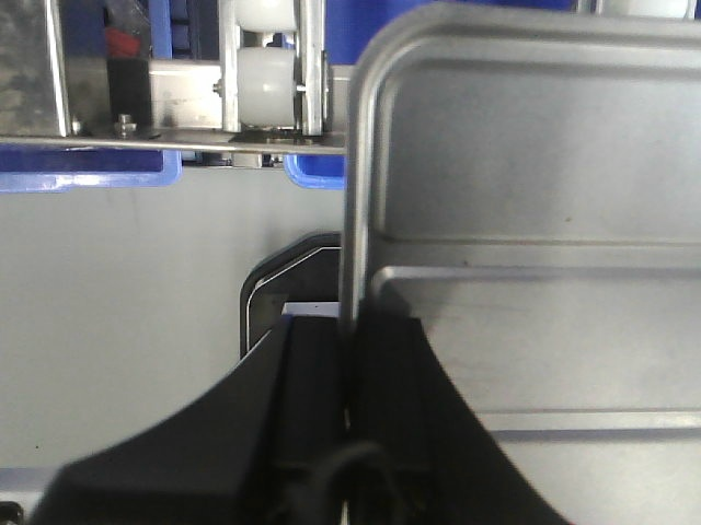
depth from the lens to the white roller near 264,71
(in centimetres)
About 22.2 cm

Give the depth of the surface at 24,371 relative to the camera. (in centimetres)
About 113.1 cm

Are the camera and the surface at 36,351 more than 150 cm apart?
Nope

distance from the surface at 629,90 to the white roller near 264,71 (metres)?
About 0.145 m

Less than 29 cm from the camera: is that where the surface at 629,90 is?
Yep

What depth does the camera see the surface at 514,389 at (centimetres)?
About 13.1 cm

